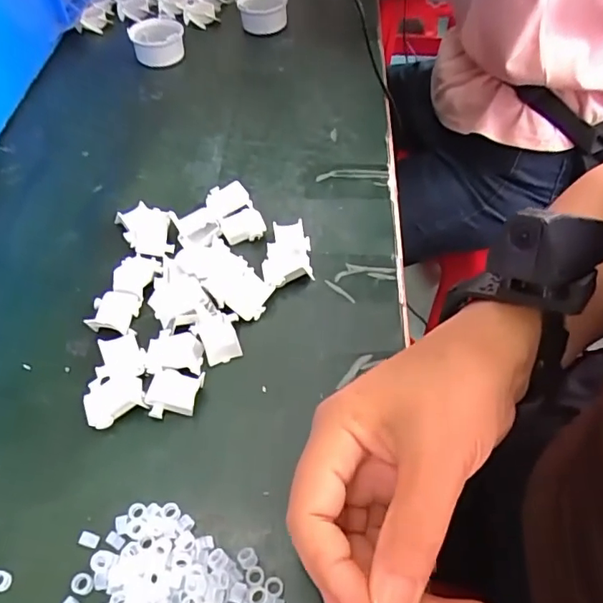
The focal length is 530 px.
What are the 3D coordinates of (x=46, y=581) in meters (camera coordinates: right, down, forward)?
(-0.120, 0.132, 0.246)

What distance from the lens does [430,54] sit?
6.540ft

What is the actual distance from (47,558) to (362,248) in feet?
0.867

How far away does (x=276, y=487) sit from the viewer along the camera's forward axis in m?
0.274

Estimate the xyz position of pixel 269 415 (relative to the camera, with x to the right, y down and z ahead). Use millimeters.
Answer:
(-18, 65, 302)

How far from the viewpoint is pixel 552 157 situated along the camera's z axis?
27.75 inches

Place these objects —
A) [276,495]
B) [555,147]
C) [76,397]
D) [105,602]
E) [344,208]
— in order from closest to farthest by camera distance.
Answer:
1. [105,602]
2. [276,495]
3. [76,397]
4. [344,208]
5. [555,147]

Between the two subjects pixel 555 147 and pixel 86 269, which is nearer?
pixel 86 269

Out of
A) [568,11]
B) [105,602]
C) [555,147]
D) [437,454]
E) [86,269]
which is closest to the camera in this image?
[437,454]

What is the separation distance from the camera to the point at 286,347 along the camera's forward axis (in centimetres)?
33.3

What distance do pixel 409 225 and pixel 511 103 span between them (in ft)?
0.646

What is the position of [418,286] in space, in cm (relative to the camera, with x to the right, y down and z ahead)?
(29.6, -3.8, 135.1)

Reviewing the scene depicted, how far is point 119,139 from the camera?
463 mm

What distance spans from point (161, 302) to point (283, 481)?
13.8 centimetres

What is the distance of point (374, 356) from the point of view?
32.6 centimetres

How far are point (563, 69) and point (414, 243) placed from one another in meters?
0.272

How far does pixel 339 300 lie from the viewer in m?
0.353

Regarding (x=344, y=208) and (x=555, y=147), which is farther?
(x=555, y=147)

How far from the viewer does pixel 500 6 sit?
636 mm

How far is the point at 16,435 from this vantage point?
0.967 feet

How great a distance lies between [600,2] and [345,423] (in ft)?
2.027

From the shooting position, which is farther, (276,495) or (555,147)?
(555,147)

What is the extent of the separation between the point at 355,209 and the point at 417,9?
6.353 feet
